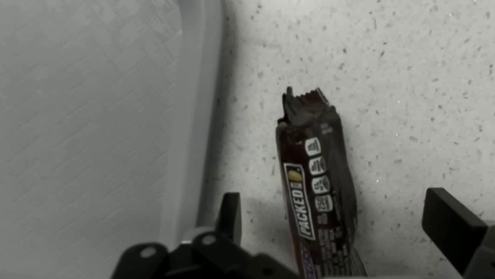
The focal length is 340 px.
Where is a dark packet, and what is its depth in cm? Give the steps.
Location: (320, 201)
Endpoints: (283, 187), (351, 177)
Size in the image = √((351 − 283)² + (187 − 177)²) = 69 px
Physical size ≈ 3.1 cm
Distance from the camera = focal length × physical size ÷ size in the image = 340 × 3.1 ÷ 69 = 15.3 cm
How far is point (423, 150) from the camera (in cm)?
17.9
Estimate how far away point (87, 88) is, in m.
0.160
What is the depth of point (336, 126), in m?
0.158
